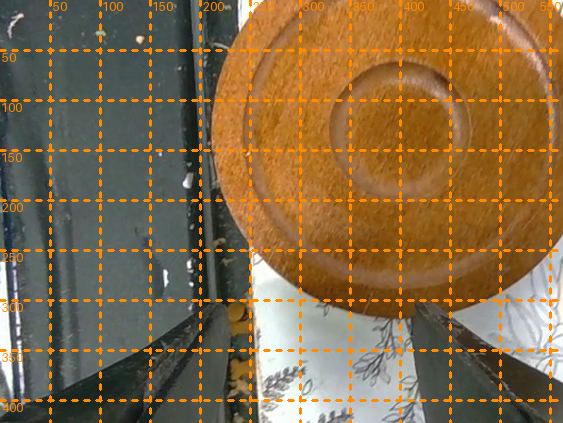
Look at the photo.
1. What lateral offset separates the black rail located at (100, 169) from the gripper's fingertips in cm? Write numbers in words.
Left by seven centimetres
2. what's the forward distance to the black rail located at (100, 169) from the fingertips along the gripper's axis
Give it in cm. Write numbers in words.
Five centimetres
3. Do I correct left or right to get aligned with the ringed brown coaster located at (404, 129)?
Right
